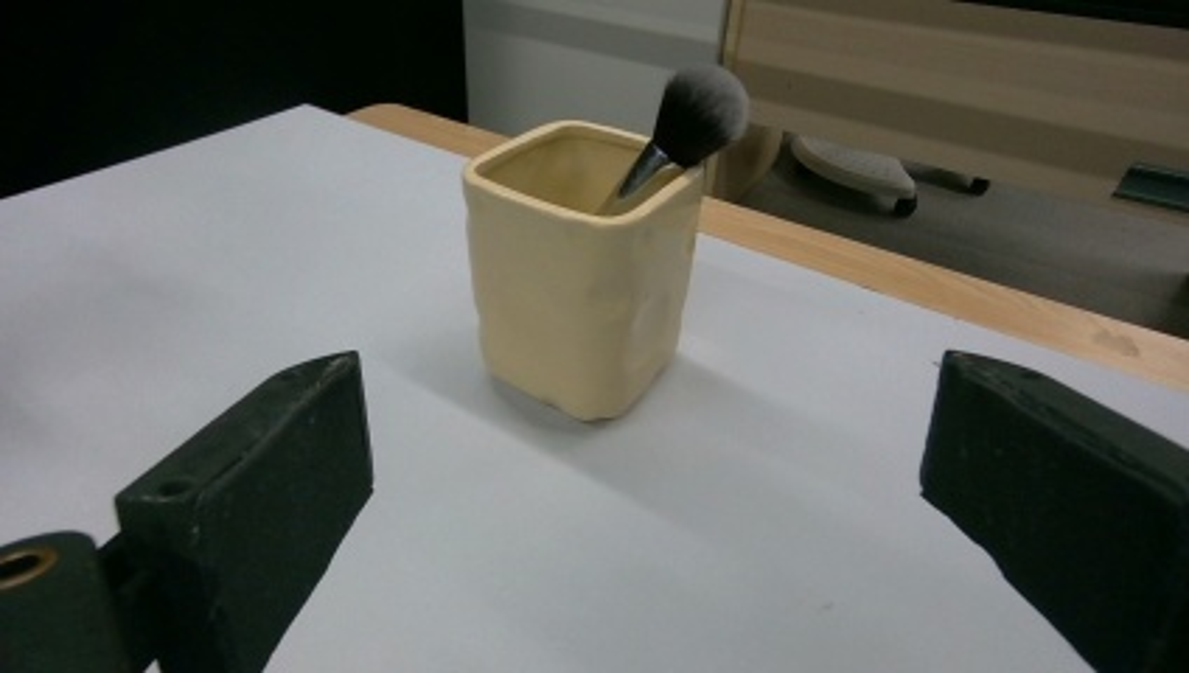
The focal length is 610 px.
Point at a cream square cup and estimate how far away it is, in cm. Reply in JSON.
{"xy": [579, 273], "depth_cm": 22.8}
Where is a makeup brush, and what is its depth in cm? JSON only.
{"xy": [699, 127], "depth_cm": 23.6}
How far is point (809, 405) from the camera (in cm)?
30.5
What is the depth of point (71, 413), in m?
0.283
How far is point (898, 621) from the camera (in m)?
0.220
